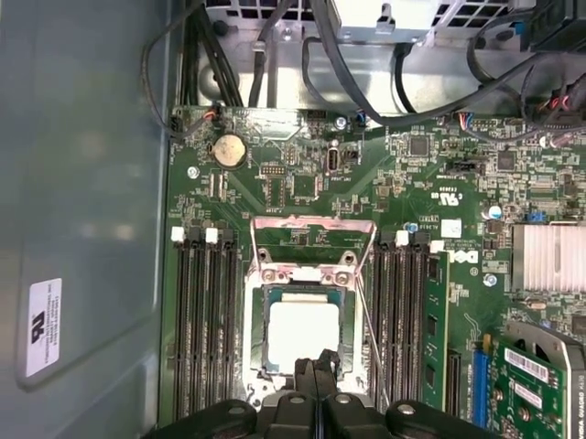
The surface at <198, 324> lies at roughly two hundred twenty-nine millimetres from the camera.
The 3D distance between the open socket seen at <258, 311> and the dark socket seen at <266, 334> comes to fifteen millimetres.
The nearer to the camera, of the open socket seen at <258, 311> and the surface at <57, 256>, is the surface at <57, 256>.
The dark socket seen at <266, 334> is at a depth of two hundred thirty millimetres.
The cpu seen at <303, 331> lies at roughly two hundred twenty-six millimetres from the camera.
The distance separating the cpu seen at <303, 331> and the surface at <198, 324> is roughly sixty-seven millimetres.
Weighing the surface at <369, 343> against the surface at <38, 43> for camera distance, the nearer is the surface at <38, 43>.
